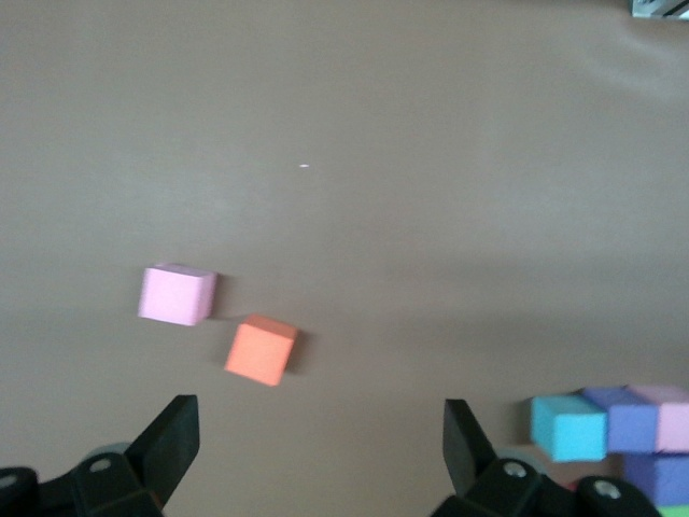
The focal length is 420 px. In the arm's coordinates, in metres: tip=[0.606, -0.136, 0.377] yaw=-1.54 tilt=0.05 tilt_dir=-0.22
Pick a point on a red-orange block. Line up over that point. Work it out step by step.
Red-orange block: at (264, 339)
Where the gripper would land: (337, 298)
Error right in the picture ≈ -0.086 m
Error up in the picture ≈ -0.040 m
Picture right, in the arm's axes = (cos(yaw), sin(yaw)) = (cos(-1.54), sin(-1.54)) = (0.031, -1.000)
Picture up, in the arm's axes = (-sin(yaw), cos(yaw)) = (1.000, 0.031)
Move = error right · picture right + error up · picture up = -0.086 · (0.031, -1.000) + (-0.040) · (1.000, 0.031) = (-0.043, 0.085) m
Goal = tip + move = (0.606, -0.136) + (-0.043, 0.085) = (0.563, -0.051) m
Length of the move = √((-0.043)² + 0.085²) = 0.095 m
Lined up before the move (within 0.02 m)? 0.095 ≥ 0.02, so no
